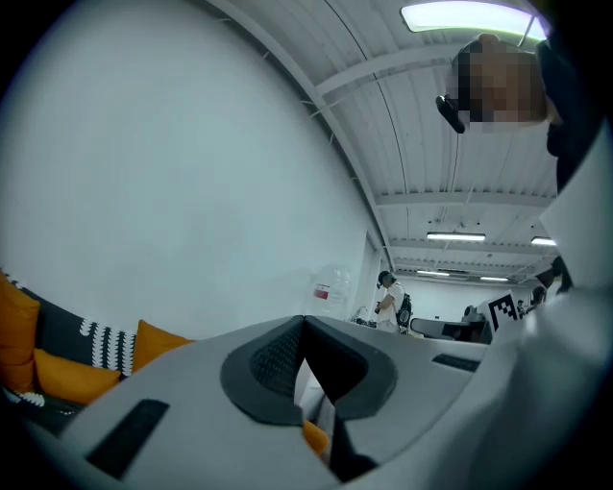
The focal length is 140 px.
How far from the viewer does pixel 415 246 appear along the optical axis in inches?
133.39

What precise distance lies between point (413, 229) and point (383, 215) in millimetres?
893

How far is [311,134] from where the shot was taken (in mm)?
1259

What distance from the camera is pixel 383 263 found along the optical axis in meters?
4.79

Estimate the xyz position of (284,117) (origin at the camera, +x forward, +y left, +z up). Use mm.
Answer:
(975, 175, 1067)

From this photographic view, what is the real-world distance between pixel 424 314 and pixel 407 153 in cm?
574.5

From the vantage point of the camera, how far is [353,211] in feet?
6.75

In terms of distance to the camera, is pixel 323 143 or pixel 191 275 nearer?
pixel 191 275

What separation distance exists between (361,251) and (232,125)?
236.4 centimetres

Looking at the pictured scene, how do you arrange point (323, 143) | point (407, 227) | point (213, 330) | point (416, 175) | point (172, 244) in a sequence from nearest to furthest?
point (172, 244), point (213, 330), point (323, 143), point (416, 175), point (407, 227)

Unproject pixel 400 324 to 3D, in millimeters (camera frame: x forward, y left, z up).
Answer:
(1471, -1147, -968)

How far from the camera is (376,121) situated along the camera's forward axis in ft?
4.08

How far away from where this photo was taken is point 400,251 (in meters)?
4.26

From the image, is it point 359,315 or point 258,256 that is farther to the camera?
point 359,315

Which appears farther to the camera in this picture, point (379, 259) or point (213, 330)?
point (379, 259)

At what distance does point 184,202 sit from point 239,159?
15.76 inches

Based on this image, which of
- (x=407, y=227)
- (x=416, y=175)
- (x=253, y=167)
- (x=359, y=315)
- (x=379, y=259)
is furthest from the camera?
(x=379, y=259)

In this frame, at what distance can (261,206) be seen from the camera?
2.872 feet

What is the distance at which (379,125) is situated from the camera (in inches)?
50.16

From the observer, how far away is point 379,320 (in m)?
1.64

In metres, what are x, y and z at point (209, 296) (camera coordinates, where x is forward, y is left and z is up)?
(0.635, 0.491, -0.264)

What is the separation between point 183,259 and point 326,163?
1540 millimetres

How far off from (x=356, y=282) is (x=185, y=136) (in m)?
2.56
